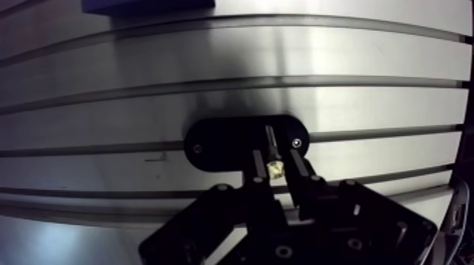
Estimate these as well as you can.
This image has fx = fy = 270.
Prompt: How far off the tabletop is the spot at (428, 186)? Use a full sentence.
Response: Measured up from the tabletop, the spot at (428, 186) is at 0.0 cm.

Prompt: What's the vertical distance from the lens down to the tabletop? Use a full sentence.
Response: The lens's height over the tabletop is 21.3 cm.

